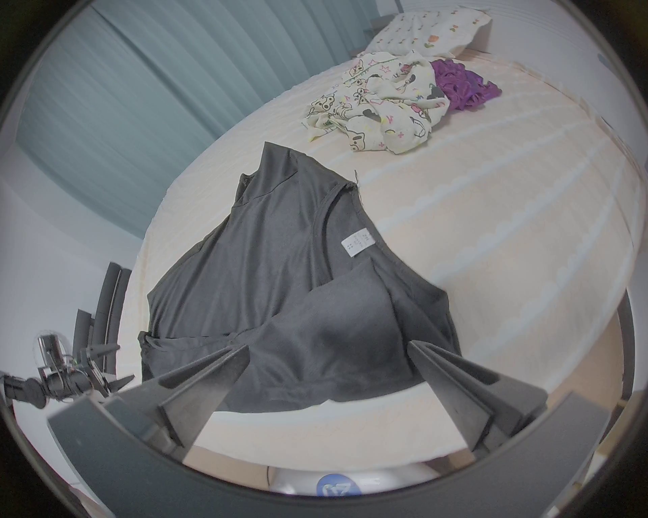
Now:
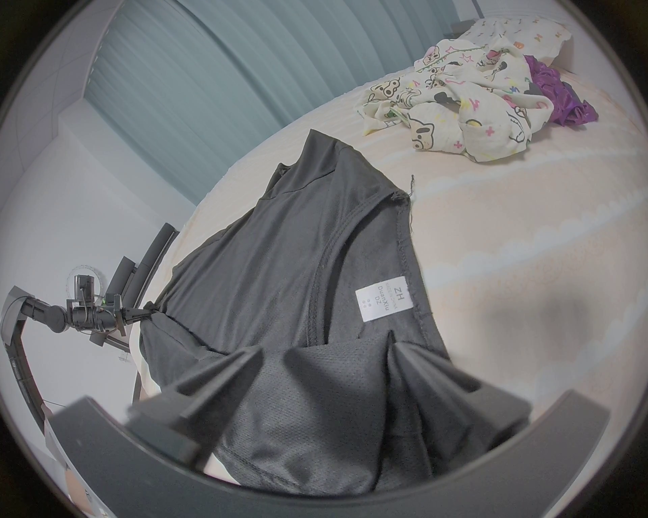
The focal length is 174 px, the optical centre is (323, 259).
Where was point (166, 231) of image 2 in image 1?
[114, 271]
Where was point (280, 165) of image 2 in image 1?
[243, 175]
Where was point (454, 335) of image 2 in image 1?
[401, 249]
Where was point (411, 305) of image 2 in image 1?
[374, 241]
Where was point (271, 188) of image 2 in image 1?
[240, 196]
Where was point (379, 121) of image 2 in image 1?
[320, 129]
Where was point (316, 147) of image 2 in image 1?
[273, 157]
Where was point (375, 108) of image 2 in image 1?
[315, 119]
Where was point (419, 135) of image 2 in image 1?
[355, 141]
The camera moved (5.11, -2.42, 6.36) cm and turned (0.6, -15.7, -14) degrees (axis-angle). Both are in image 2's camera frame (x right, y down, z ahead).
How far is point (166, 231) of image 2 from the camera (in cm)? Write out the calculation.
Match in image 1: (114, 271)
Lens distortion: too large to triangulate
Estimated depth ~ 166.7 cm
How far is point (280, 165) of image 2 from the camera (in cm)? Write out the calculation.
Match in image 1: (243, 175)
Lens distortion: too large to triangulate
Estimated depth ~ 29.6 cm
